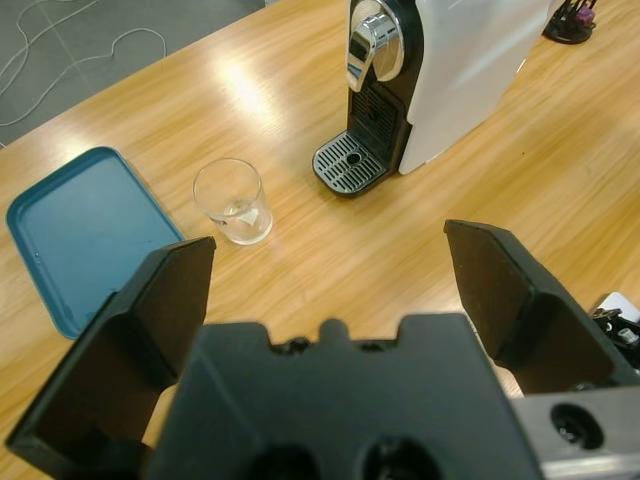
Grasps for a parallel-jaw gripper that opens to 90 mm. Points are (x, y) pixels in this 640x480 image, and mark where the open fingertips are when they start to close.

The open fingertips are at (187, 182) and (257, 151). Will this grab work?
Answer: No

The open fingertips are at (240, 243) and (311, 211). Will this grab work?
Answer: No

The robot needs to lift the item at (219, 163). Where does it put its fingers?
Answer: [[197, 218], [268, 181]]

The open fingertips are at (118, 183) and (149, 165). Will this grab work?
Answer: Yes

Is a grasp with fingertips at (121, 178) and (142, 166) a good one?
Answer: Yes

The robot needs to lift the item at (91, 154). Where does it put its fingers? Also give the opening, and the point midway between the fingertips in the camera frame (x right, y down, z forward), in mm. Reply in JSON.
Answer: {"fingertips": [[3, 246], [28, 228]], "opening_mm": 38, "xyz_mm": [-409, -29, 380]}

